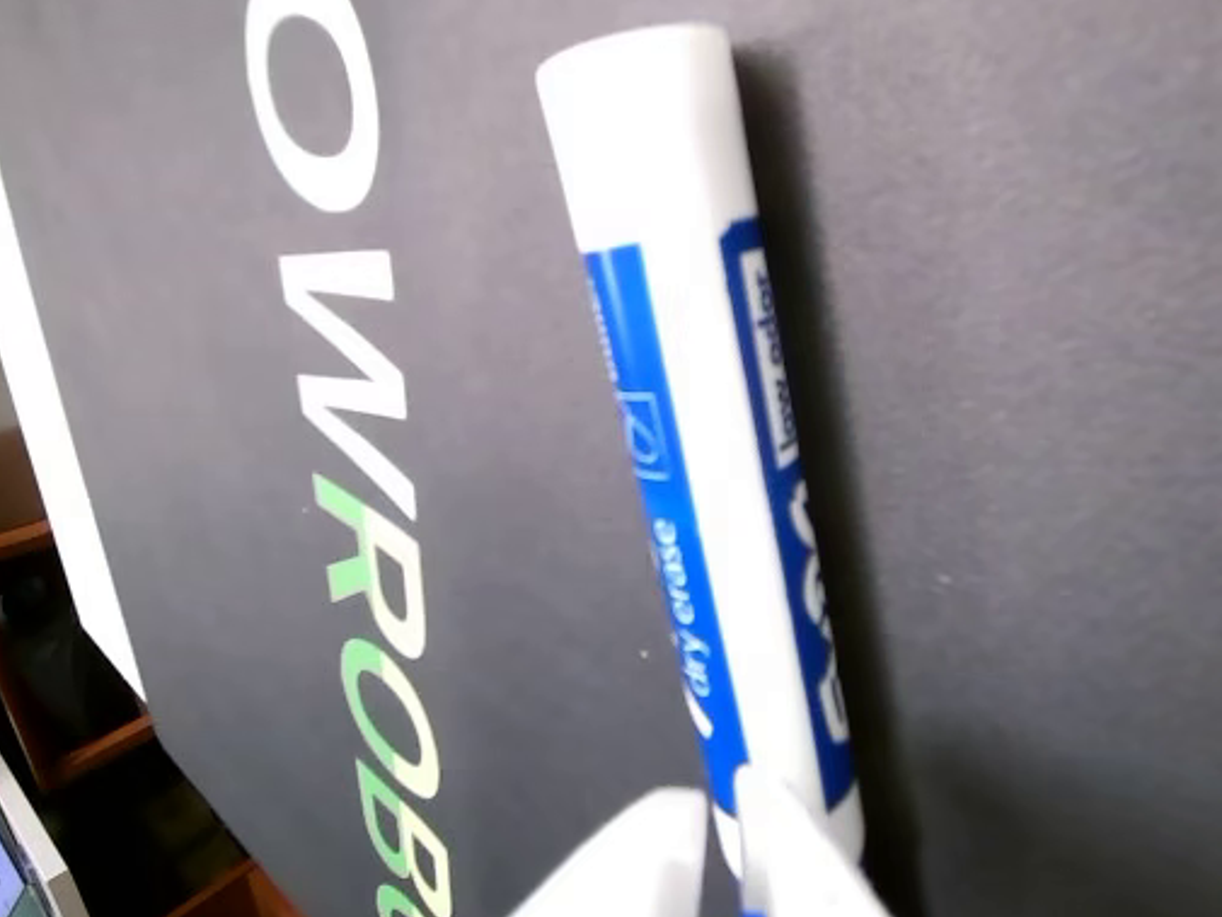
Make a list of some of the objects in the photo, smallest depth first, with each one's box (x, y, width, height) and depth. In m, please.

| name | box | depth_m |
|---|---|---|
| blue white dry-erase marker | [537, 24, 327, 847] | 0.076 |
| wooden shelf | [46, 714, 109, 75] | 1.408 |

